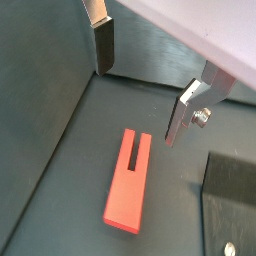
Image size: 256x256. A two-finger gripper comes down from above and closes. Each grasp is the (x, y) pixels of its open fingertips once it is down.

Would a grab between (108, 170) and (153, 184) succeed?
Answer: Yes

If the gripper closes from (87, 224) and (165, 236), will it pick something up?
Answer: No

